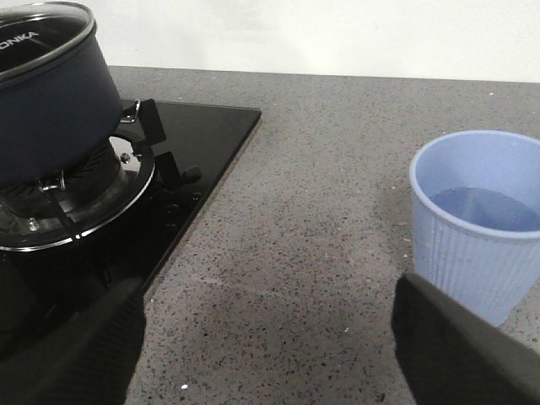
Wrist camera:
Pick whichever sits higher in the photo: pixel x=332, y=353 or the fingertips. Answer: The fingertips
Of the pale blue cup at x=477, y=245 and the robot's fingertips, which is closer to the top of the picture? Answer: The pale blue cup at x=477, y=245
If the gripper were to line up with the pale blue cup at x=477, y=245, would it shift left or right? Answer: Right
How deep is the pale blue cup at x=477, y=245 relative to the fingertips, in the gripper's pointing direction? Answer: Approx. 7.3 cm
